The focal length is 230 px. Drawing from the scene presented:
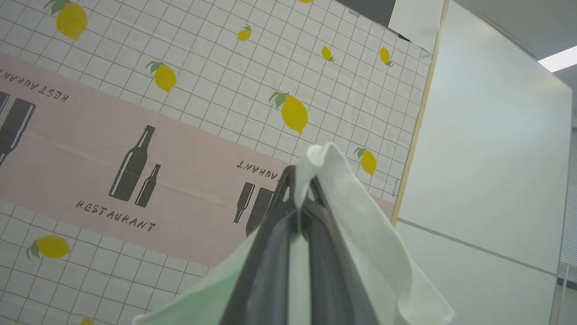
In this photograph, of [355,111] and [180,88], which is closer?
[180,88]

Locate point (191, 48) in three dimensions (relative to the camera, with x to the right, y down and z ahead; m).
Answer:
(-0.214, -0.252, 0.493)

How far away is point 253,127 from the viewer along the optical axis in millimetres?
519

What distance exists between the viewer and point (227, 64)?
1.674ft

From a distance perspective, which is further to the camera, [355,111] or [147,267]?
[355,111]

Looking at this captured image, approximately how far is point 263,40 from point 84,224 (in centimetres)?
54.6

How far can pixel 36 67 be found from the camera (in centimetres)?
41.9

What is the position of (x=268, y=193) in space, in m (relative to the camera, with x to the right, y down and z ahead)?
(-0.046, 0.070, 0.521)

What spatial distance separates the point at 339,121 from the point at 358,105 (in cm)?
7.0

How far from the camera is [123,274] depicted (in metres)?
0.453

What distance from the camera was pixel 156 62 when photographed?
0.474 meters

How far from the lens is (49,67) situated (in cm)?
44.0

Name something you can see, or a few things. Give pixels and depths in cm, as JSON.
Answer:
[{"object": "lemon-print wall", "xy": [130, 90], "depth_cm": 46.0}]

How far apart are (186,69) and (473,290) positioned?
43.05 inches

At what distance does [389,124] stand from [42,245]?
2.637ft

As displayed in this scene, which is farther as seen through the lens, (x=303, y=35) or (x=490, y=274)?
(x=490, y=274)

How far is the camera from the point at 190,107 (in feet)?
1.596

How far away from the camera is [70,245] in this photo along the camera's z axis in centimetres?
43.2
